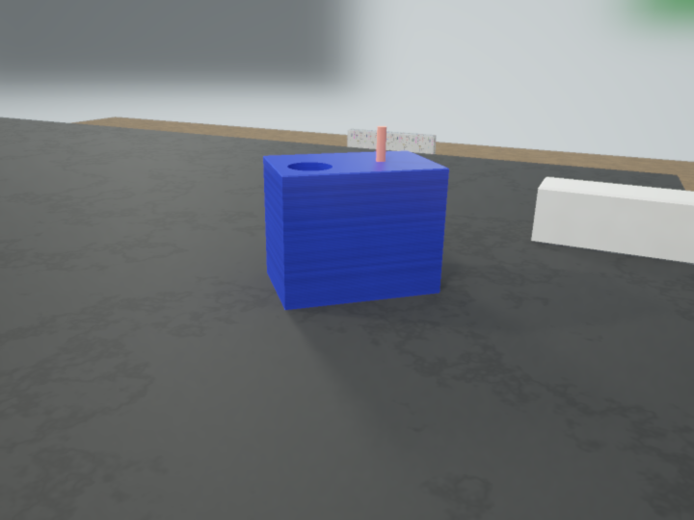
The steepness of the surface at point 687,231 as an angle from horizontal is 90 degrees.
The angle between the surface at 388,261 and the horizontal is 90 degrees.
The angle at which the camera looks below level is 20 degrees.
